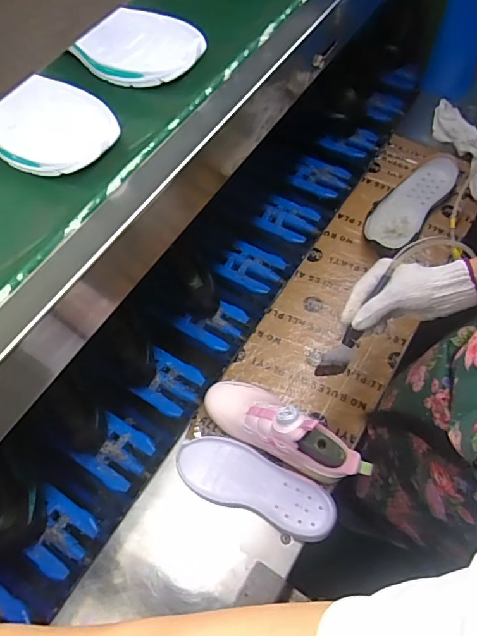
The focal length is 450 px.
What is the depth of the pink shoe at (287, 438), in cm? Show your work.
Edge pixels: (207, 390), (369, 475)
Physical size across the view ≈ 25.7 cm
Size in the image = sqrt((369 - 207)^2 + (475 - 390)^2) = 183 px
Depth = focal length * physical size / size in the image = 450 * 25.7 / 183 = 63.2 cm
